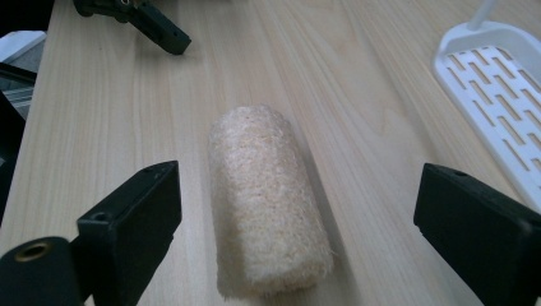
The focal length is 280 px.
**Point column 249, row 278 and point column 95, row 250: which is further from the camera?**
I'd go with point column 249, row 278.

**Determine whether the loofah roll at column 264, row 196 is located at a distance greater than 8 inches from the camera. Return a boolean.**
false

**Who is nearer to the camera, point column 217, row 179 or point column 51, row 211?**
Point column 217, row 179, it seems.

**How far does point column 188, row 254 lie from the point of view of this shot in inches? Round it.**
Close to 6 inches.

